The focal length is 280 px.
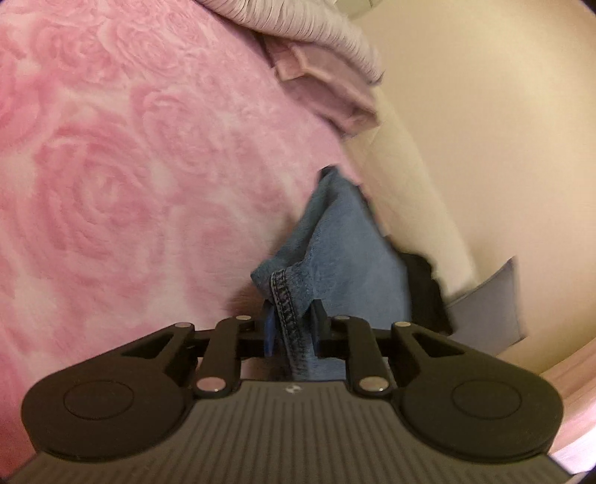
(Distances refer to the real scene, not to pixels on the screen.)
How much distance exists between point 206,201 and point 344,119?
33.91 inches

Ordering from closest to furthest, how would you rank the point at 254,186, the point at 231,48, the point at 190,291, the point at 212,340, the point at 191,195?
the point at 212,340 < the point at 190,291 < the point at 191,195 < the point at 254,186 < the point at 231,48

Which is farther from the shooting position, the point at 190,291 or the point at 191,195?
the point at 191,195

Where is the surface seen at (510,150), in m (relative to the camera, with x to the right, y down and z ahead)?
(0.917, -0.371, 0.867)

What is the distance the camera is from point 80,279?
10.7 centimetres

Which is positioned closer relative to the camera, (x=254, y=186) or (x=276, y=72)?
(x=254, y=186)

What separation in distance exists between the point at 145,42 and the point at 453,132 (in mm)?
1172

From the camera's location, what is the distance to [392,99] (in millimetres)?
1116

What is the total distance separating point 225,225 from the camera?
0.235m

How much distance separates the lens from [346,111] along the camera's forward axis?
0.918m

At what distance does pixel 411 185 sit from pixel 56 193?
991 mm

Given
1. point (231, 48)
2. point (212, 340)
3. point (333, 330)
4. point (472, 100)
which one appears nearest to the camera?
point (212, 340)

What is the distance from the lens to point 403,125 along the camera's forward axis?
1.024m

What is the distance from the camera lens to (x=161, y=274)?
0.507 feet

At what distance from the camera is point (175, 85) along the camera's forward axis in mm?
261

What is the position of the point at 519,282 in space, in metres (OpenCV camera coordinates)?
(0.929, 0.176, 0.852)

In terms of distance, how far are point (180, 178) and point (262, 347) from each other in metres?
0.164

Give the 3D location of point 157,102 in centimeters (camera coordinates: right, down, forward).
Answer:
(-13.0, -13.1, 22.3)

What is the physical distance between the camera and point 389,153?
0.952 m

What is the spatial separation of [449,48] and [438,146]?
57.4 centimetres

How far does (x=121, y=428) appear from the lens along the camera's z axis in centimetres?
4.0

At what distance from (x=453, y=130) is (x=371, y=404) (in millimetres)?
1265

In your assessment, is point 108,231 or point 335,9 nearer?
point 108,231
